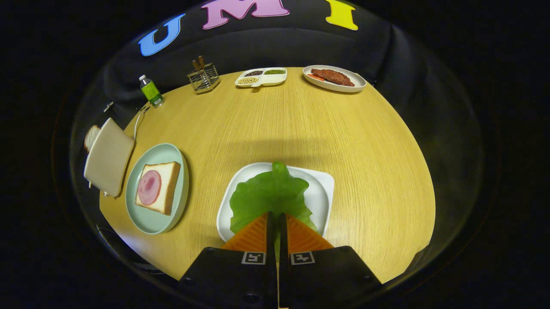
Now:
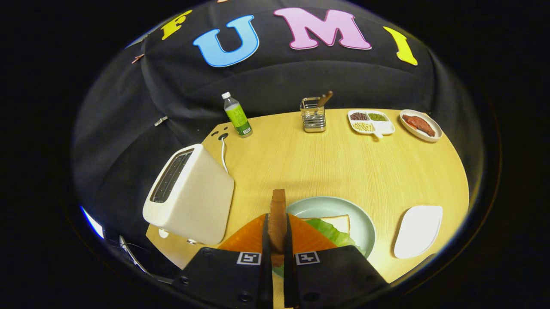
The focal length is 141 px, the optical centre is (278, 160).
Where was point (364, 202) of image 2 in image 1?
[199, 152]
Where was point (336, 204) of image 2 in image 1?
[170, 153]
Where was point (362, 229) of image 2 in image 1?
[183, 180]
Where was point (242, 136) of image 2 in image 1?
[155, 106]
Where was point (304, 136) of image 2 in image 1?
[194, 98]
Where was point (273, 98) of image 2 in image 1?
[186, 70]
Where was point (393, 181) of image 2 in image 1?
[245, 130]
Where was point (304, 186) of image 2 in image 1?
[166, 142]
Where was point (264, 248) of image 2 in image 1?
on the gripper
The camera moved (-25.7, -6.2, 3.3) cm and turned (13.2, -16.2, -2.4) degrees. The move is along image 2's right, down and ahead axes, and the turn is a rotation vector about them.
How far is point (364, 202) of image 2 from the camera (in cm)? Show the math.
Same point in image 1: (199, 152)
Lens distortion: too large to triangulate
Depth by eye ≈ 24.0 cm
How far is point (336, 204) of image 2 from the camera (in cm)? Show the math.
Same point in image 1: (170, 153)
Lens distortion: too large to triangulate
Depth by eye ≈ 24.1 cm
